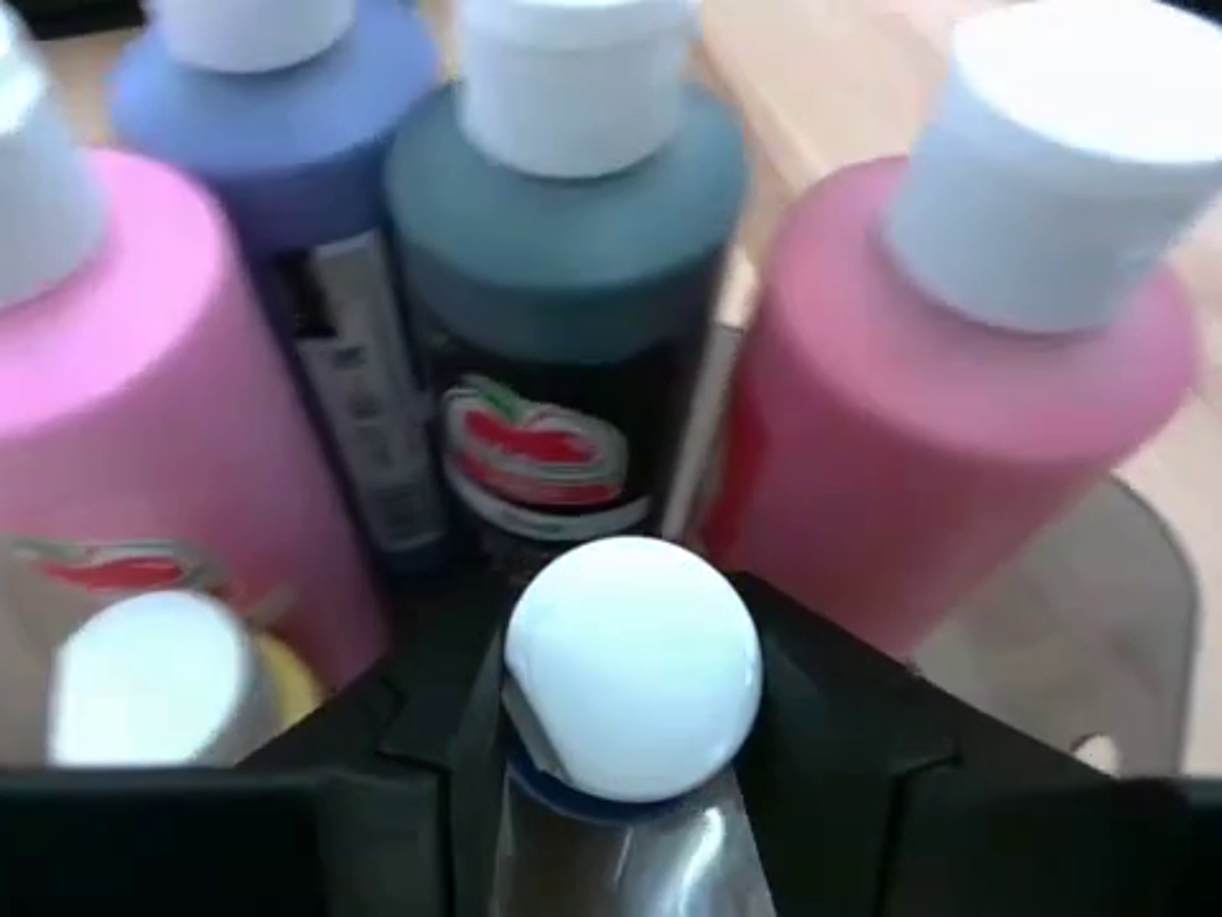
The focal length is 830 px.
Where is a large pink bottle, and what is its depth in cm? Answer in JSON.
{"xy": [966, 365], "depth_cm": 10.0}
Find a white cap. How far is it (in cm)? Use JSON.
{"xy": [1113, 103], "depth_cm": 8.3}
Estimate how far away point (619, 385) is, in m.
0.117
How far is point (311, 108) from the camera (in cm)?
11.7
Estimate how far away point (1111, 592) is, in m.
0.224
